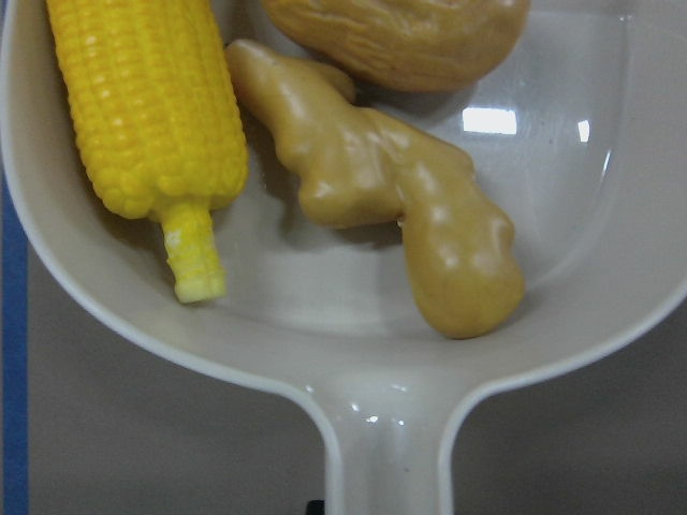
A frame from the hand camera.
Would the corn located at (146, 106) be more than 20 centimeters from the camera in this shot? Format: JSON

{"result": false}

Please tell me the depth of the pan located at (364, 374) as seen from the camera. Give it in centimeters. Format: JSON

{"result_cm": 14.0}

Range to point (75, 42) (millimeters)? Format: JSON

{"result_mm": 148}

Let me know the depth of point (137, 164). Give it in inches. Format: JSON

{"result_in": 5.8}

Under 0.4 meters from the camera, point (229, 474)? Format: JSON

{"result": true}

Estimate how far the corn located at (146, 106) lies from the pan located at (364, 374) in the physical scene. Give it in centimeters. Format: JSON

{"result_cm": 10.1}

